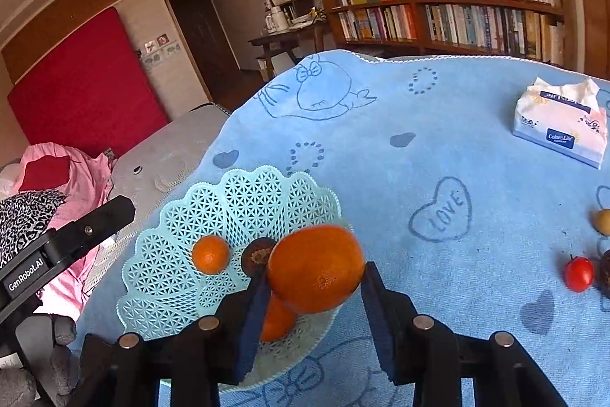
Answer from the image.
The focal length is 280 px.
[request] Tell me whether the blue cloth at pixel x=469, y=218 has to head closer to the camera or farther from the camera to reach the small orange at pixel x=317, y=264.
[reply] closer
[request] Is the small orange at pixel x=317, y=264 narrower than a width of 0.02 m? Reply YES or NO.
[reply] NO
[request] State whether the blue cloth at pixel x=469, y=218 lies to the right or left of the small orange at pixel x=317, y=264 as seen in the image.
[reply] right
